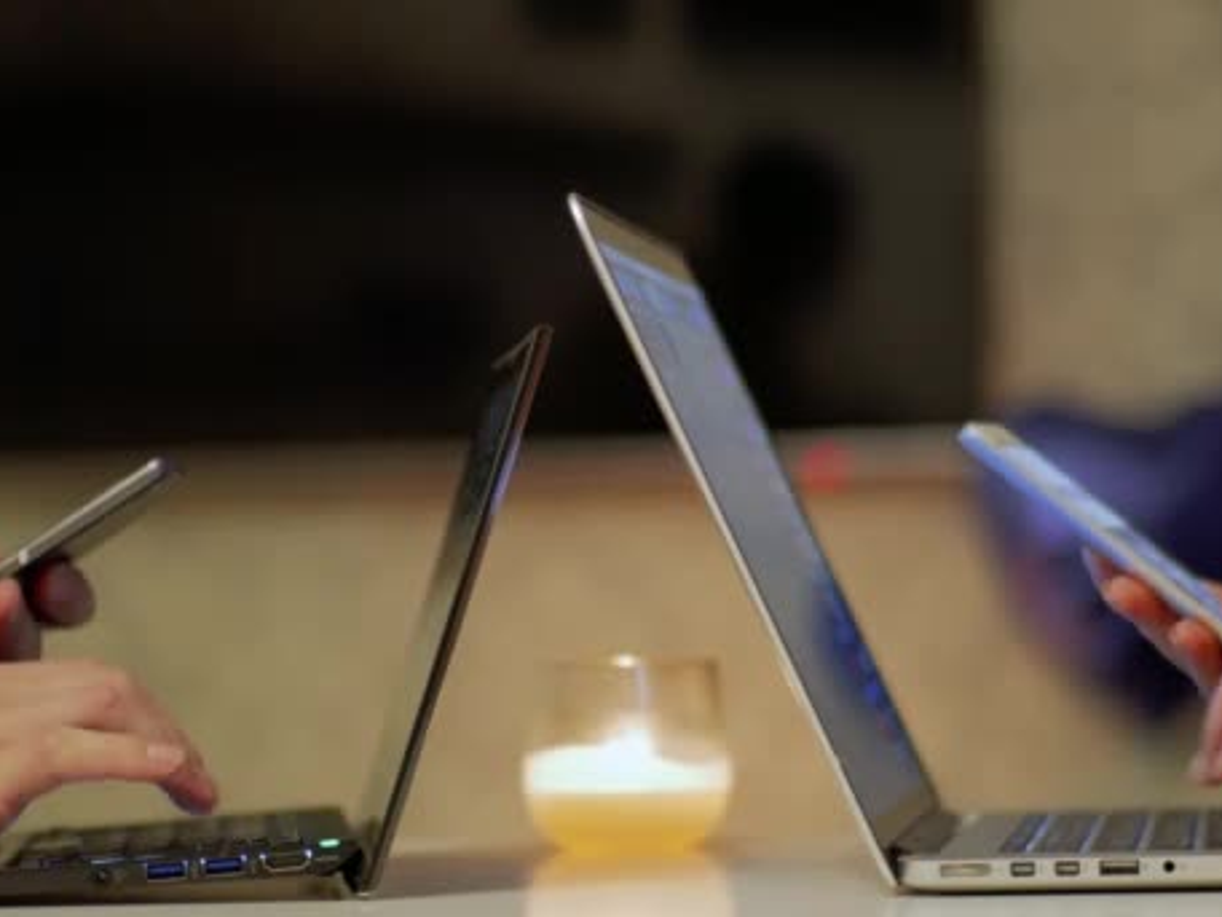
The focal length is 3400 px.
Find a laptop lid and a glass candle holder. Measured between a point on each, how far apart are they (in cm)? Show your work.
Laptop lid: pixel (759, 524), depth ≈ 107.5 cm
Glass candle holder: pixel (628, 757), depth ≈ 116.5 cm
Gap in the image plane ≈ 9.2 cm
Depth gap = 116.5 - 107.5 = 9.0 cm
Total distance = √(gap in the image plane² + depth gap²) = √(9.2² + 9.0²) = 12.9 cm
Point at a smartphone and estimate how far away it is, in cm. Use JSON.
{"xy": [1105, 529], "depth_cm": 109.1}
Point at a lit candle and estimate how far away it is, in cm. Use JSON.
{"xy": [623, 795], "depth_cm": 115.7}
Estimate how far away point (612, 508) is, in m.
1.612
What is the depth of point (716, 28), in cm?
162.1
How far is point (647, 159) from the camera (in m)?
1.611
